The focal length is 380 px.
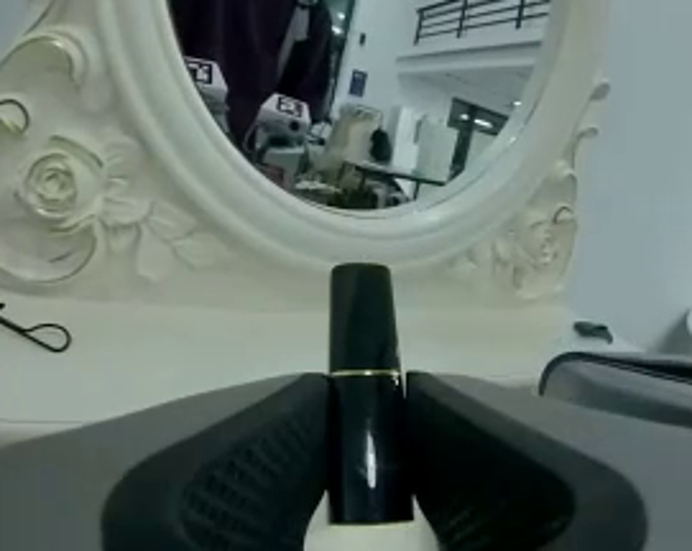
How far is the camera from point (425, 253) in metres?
0.39

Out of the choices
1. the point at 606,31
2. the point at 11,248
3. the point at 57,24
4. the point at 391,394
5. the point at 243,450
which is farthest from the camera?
the point at 606,31

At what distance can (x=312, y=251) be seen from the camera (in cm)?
33.5

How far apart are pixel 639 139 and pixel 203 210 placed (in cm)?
64.3

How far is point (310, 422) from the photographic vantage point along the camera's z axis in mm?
99

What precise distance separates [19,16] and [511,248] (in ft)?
1.73

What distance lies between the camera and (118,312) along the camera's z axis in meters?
0.29

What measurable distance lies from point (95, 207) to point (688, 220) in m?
1.10

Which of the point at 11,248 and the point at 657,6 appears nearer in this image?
the point at 11,248

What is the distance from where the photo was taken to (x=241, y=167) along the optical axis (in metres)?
0.28

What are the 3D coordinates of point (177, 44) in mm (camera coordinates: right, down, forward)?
(-121, -157, 228)

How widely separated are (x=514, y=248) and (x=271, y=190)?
30.8cm

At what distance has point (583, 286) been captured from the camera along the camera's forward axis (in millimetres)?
577

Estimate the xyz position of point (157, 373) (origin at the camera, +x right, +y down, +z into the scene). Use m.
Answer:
(-0.125, 0.069, 0.250)

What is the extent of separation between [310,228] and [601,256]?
0.51 m

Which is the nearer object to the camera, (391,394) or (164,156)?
(391,394)

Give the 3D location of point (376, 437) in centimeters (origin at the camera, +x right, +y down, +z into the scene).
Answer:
(0.8, 4.5, 10.7)

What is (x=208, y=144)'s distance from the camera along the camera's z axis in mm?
261

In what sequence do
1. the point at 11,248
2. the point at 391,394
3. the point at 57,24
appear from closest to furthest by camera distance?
the point at 391,394, the point at 57,24, the point at 11,248

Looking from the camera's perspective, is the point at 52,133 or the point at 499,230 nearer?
the point at 52,133

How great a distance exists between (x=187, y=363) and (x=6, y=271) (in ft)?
0.52

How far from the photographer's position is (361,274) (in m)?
0.12

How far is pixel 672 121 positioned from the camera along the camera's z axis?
540 millimetres
